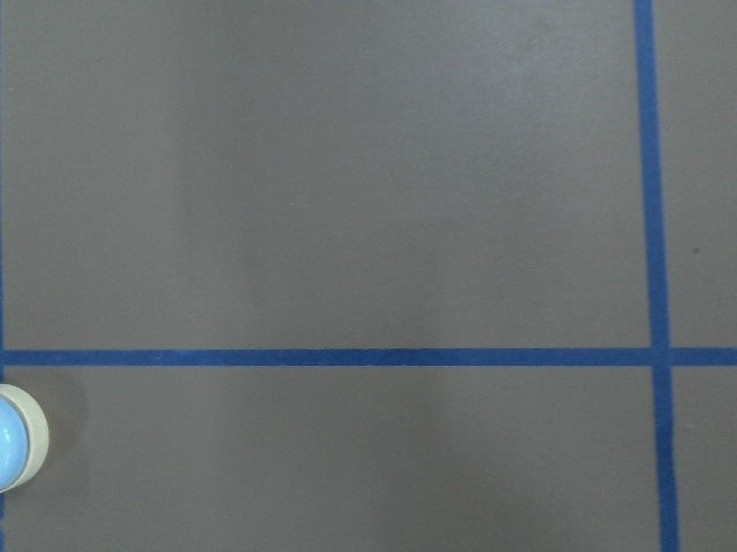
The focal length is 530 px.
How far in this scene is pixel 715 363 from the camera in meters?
0.287

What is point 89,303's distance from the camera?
1.075 ft

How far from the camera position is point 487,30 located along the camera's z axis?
1.006 feet

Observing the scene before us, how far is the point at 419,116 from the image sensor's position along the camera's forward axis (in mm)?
309

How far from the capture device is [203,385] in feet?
1.046

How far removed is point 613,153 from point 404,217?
4.78 inches

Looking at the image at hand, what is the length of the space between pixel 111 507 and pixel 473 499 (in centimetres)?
21.8

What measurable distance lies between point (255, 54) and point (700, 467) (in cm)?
34.7

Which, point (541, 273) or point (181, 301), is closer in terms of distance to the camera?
point (541, 273)

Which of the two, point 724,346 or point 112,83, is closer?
point 724,346

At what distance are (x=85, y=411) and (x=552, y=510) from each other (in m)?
0.281

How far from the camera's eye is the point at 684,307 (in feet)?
0.951

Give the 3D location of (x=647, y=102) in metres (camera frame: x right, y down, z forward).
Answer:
(0.155, -0.095, 0.295)

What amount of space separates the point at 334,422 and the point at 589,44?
0.856ft

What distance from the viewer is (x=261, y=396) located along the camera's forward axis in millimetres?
315

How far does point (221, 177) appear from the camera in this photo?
1.055ft

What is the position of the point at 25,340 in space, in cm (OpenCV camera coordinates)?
(-21.5, 4.2, 33.2)

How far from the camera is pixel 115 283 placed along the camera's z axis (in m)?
0.326

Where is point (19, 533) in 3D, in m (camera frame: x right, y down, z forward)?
(-0.218, 0.162, 0.329)

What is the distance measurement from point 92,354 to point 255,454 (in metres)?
0.118

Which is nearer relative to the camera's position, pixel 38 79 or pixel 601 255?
pixel 601 255
